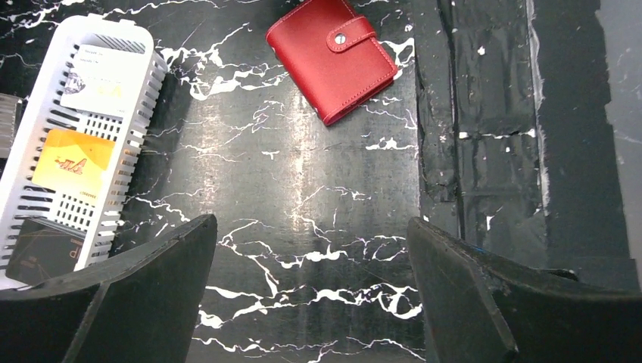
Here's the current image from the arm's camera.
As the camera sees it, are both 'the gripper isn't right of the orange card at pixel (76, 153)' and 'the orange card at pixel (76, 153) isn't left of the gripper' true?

no

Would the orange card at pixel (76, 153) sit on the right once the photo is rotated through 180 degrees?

yes

